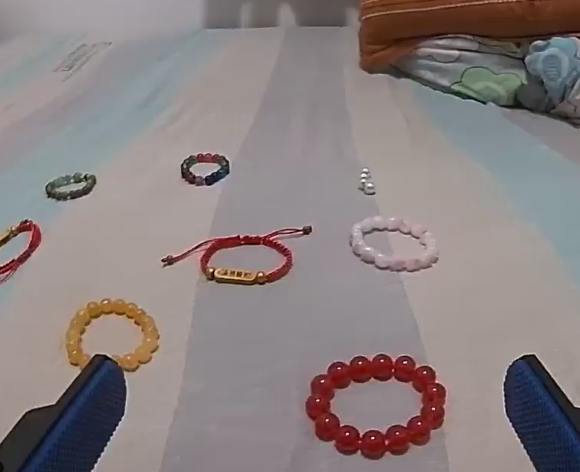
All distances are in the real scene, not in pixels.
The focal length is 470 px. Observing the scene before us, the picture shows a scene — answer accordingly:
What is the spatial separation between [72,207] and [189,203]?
12.1 centimetres

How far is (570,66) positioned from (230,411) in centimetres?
79.3

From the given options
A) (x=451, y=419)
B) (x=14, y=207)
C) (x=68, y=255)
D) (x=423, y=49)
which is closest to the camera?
(x=451, y=419)

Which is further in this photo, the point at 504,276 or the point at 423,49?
the point at 423,49

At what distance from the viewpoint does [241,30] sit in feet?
4.133

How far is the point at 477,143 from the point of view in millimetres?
611

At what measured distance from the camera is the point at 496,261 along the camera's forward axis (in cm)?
36.0

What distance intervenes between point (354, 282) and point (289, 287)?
0.156 feet

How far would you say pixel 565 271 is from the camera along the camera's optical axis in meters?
0.345

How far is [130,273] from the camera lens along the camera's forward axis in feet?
1.136

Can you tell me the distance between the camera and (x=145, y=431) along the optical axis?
232 mm

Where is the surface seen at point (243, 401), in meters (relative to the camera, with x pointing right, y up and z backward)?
(-0.027, -0.093, -0.252)

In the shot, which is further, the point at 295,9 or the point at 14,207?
the point at 295,9

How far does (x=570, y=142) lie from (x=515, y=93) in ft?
0.746

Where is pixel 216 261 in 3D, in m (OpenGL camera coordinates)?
(-0.057, -0.020, -0.357)

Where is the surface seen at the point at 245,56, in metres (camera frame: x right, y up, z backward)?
(-0.107, 0.420, -1.043)

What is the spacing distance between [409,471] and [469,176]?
372mm

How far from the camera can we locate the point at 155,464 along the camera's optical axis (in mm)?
216

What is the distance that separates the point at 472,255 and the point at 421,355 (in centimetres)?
12.9

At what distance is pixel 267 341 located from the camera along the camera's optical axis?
0.954 feet

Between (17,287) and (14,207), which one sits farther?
(14,207)

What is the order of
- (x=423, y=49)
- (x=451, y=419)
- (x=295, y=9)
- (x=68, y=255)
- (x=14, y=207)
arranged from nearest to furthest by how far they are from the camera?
(x=451, y=419), (x=68, y=255), (x=14, y=207), (x=423, y=49), (x=295, y=9)

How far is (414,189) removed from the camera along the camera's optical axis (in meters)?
0.471
